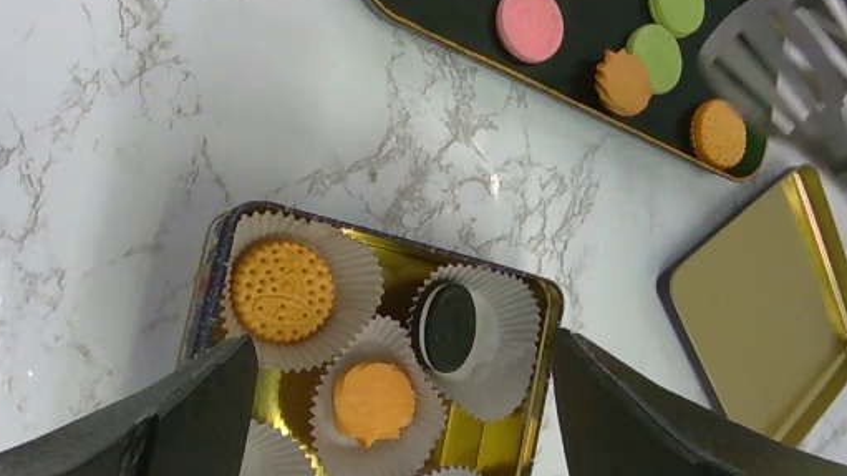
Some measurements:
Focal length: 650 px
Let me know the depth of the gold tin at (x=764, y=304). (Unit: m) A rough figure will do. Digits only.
0.48
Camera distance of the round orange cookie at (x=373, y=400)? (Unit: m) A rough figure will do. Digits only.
0.32
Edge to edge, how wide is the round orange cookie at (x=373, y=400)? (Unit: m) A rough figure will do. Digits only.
0.04
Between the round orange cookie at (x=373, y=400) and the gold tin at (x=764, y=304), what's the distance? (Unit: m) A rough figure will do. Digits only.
0.33
